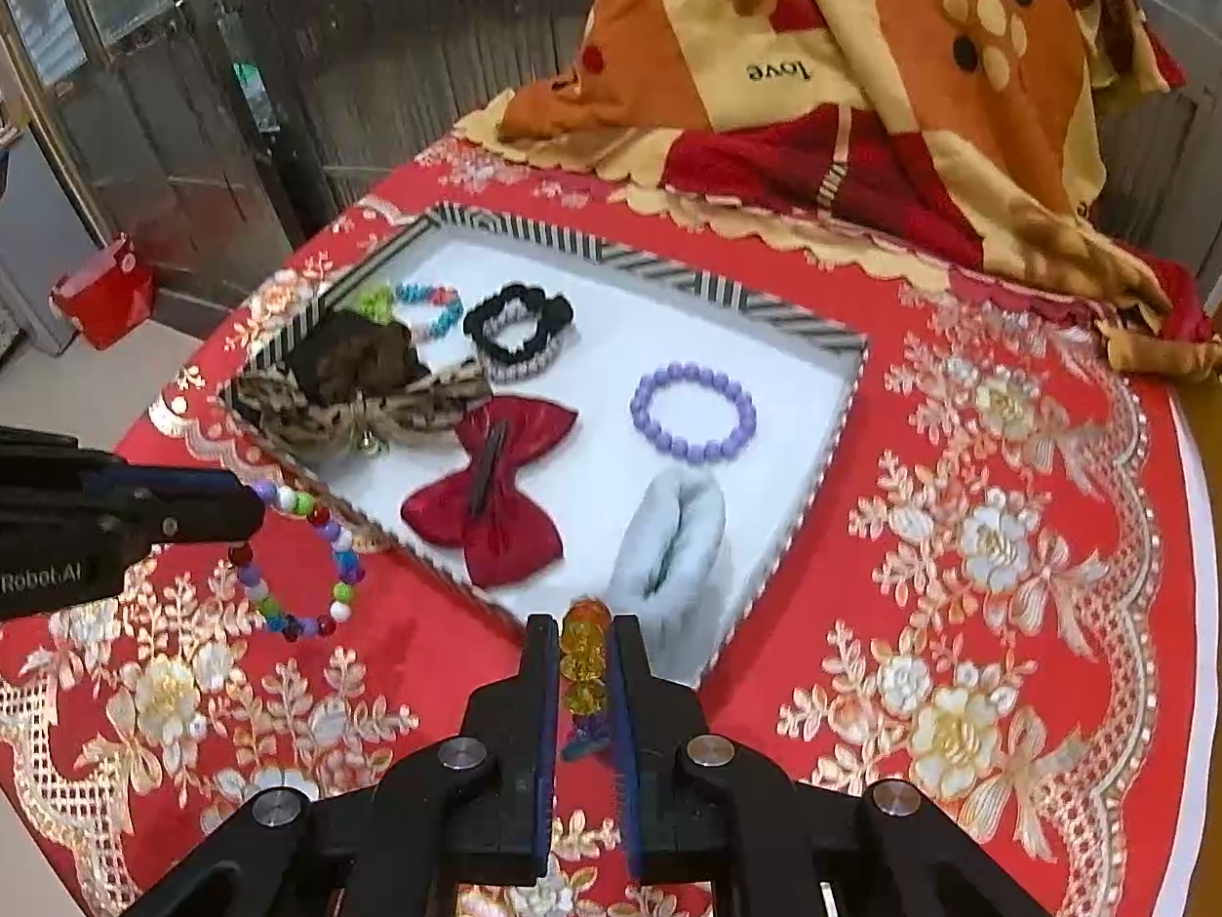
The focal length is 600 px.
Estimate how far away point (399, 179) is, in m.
0.51
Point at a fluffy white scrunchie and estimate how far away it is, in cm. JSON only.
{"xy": [673, 536], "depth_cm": 24.2}
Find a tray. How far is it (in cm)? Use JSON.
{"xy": [647, 310], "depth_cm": 37.3}
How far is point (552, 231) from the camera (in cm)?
38.3
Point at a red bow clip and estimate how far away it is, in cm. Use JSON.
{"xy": [473, 509], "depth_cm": 28.6}
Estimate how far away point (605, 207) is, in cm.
45.6
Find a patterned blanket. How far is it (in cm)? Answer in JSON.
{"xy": [874, 29], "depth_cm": 35.7}
